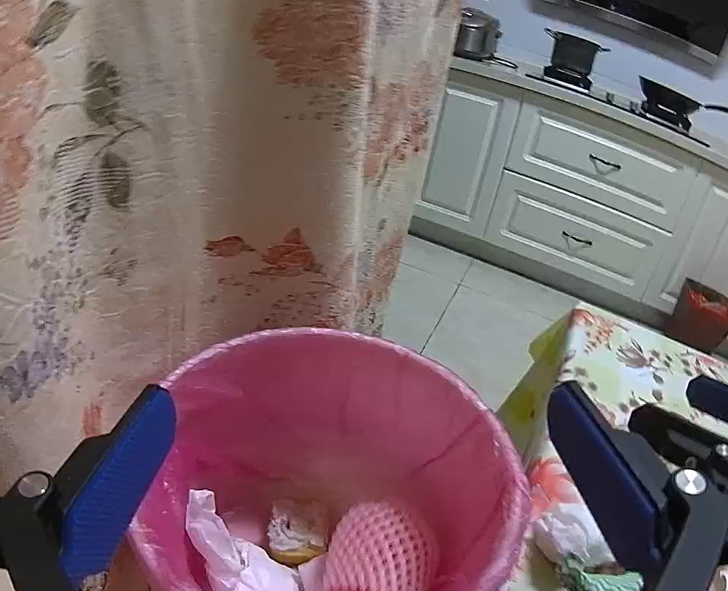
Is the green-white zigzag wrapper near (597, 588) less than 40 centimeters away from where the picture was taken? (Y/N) Y
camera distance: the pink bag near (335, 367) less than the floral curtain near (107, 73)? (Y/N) N
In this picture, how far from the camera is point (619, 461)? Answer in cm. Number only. 7.7
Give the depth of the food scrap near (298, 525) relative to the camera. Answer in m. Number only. 0.386
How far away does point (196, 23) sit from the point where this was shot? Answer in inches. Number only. 7.4
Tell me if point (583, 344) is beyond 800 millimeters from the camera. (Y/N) N
